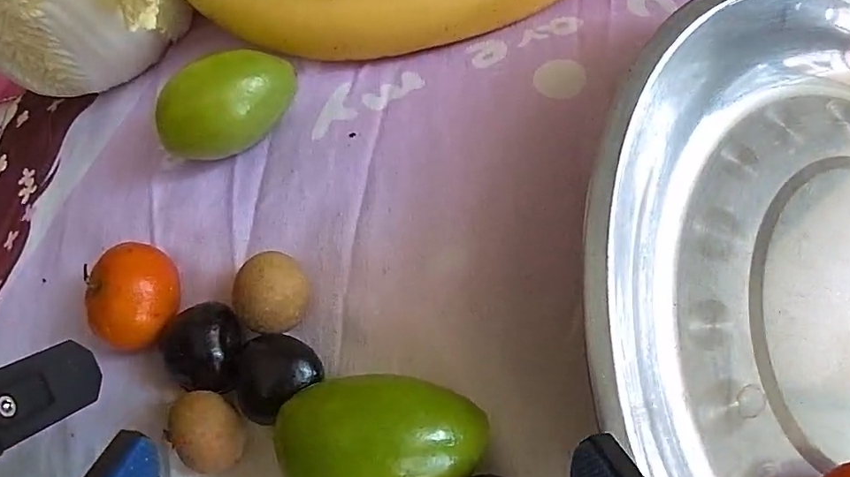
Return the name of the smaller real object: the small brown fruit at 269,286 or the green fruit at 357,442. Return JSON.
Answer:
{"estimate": "small brown fruit"}
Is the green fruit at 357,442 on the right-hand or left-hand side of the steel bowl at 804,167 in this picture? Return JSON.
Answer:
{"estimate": "left"}
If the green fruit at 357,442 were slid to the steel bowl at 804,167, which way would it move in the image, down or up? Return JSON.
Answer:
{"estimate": "up"}
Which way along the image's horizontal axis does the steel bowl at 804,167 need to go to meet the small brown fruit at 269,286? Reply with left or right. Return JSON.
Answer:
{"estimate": "left"}
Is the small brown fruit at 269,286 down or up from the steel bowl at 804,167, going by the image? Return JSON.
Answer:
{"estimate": "down"}
